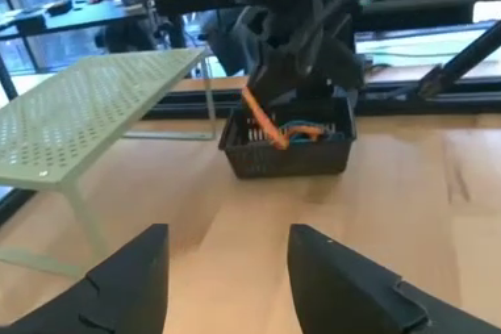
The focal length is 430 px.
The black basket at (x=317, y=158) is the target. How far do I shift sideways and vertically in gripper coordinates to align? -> Right 13.7 cm, down 9.9 cm
